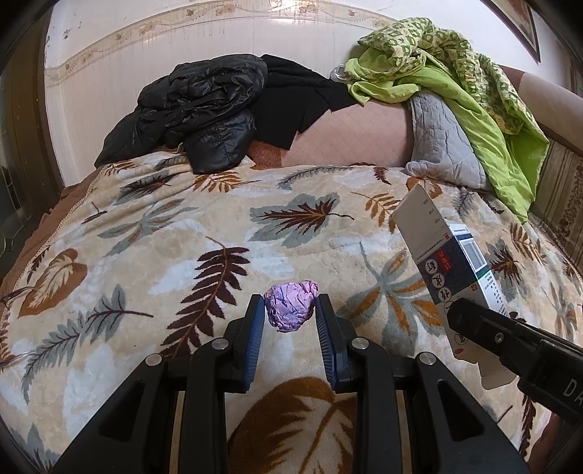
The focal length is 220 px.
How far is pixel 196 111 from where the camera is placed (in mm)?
412

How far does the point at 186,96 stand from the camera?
1.367 feet

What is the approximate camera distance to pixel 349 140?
53.8cm

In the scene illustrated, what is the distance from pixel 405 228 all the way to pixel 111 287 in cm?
27.5

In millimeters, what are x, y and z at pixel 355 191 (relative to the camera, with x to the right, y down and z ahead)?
(123, -98, 407)

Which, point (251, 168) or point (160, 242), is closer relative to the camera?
point (160, 242)

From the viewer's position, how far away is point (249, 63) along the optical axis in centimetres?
42.7

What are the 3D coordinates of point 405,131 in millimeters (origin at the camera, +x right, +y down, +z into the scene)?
(344, -333, 545)

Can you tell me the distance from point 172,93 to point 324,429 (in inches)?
26.30

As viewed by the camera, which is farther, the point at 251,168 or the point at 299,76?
the point at 299,76

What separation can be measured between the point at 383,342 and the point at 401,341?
1.8 cm

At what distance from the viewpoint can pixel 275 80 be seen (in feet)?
1.614

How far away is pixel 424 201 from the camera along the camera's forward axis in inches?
4.65

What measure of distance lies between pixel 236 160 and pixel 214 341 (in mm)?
452

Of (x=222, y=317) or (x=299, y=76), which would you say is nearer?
(x=222, y=317)

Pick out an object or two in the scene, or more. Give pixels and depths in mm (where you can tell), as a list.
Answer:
- black jacket [189,109]: 410 mm
- purple paper ball [290,306]: 111 mm
- leafy blanket [153,233]
- green cloth [455,84]

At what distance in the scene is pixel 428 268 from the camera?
12.0cm

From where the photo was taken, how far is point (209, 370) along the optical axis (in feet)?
0.204
